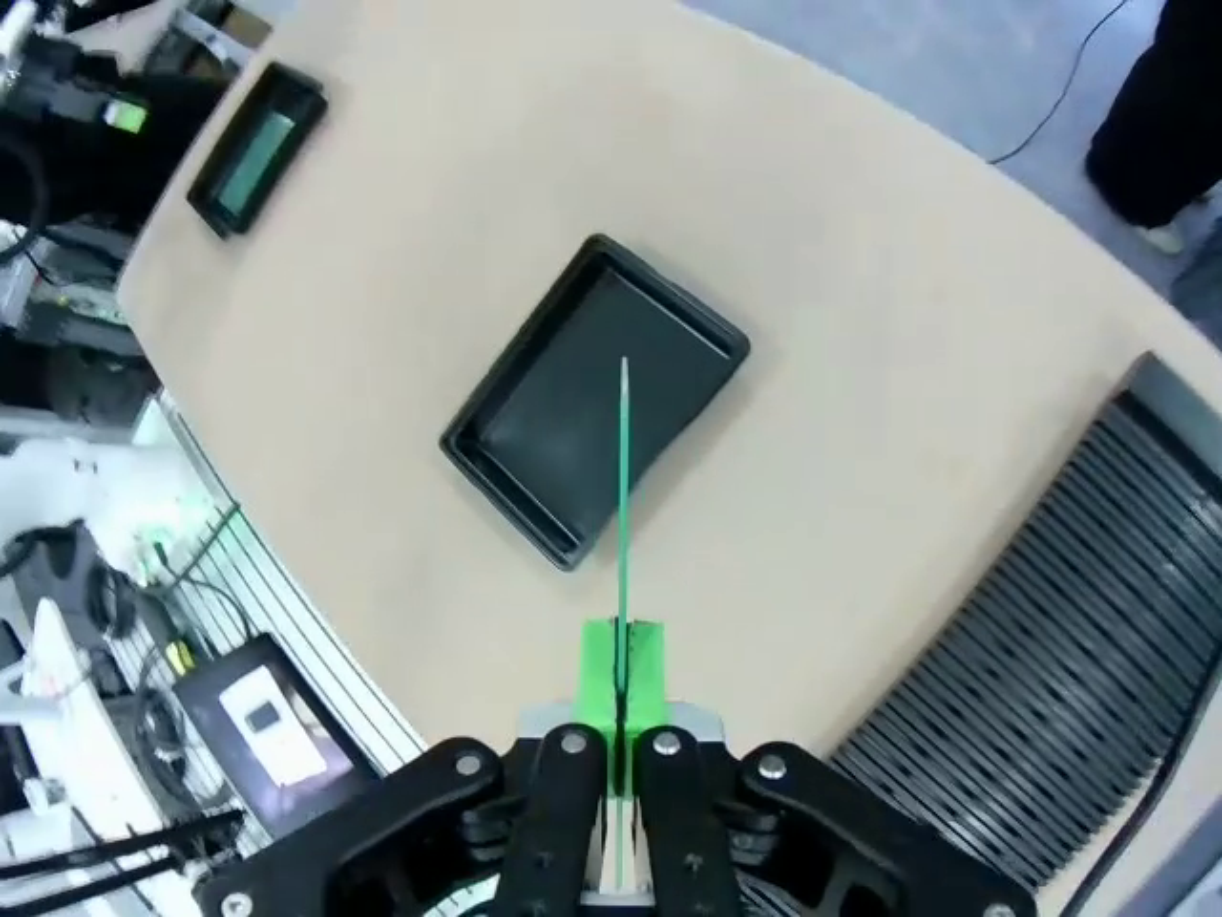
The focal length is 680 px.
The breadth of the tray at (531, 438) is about 12.8cm.
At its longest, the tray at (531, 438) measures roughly 19.1cm.
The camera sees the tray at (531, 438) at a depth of 48.8cm.
